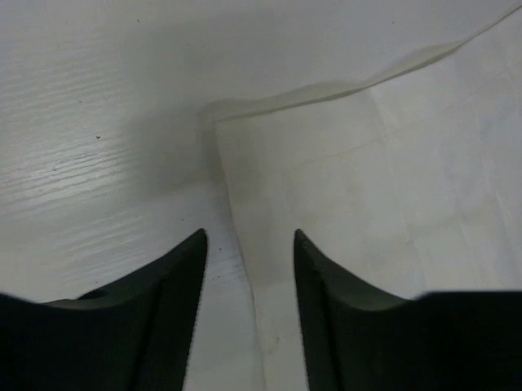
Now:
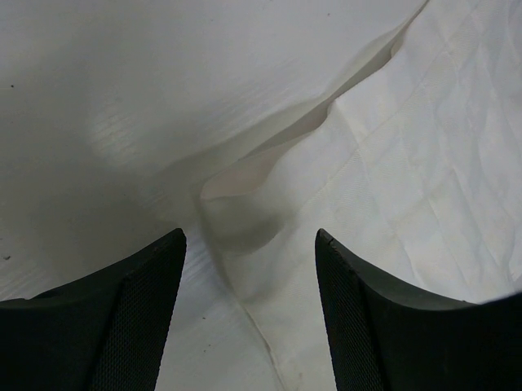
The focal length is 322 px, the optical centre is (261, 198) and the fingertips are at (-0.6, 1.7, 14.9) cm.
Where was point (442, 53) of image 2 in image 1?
[501, 75]
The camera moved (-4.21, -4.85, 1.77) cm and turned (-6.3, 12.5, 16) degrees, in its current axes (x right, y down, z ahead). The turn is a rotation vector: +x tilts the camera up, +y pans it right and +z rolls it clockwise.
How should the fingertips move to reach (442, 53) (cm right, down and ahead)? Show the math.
Match in image 1: (501, 75)
Lens distortion: small
With the camera's turn undone = (501, 75) rotated by (6.3, -12.5, -16) degrees = (373, 0)
Parallax in x = 373 - 442 = -69 px
Pixels from centre = 373 - 261 = 112 px
Depth = (focal length * move right - pixels from centre * move ahead) / parallax = (322 * (-4.21) - 112 * 1.77) / (-69) = (-1355.62 - 198.24) / (-69) = -1553.86 / (-69) = 22.5 cm
Right of the camera ≈ 12.8 cm
Down from the camera ≈ -10.4 cm
From the fingertips = (right, down, depth) - fingertips = (12.8, -10.4, 22.5) - (-0.6, 1.7, 14.9) = (13.4, -12.1, 7.6) cm
Between the fingers? no
